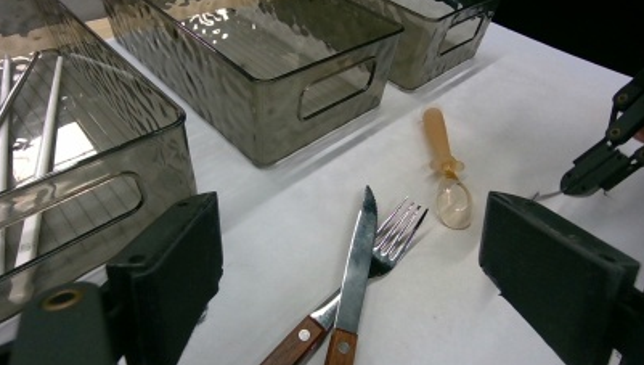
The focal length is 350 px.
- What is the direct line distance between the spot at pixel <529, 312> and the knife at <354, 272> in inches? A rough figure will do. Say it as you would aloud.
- five inches
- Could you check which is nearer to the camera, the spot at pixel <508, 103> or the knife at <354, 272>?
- the knife at <354, 272>
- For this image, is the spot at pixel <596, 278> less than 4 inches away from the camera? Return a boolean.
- true
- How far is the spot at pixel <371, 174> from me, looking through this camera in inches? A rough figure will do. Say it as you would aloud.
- eleven inches
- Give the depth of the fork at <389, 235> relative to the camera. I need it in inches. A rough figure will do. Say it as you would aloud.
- nine inches
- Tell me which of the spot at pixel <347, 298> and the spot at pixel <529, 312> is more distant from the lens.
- the spot at pixel <347, 298>
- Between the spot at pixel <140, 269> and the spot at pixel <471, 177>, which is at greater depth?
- the spot at pixel <471, 177>
